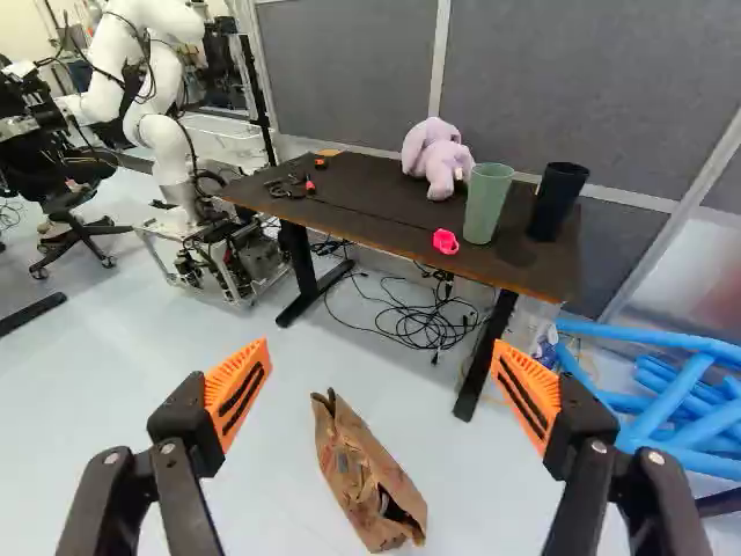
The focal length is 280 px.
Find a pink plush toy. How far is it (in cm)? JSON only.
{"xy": [433, 153], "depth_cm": 86.0}
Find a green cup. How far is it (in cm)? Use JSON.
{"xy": [490, 182], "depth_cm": 57.1}
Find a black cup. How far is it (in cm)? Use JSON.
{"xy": [564, 178], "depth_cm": 58.6}
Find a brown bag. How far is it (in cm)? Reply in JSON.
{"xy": [382, 503], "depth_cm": 58.7}
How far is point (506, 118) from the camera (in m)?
0.940
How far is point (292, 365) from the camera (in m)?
1.170
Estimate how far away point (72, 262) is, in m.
1.760
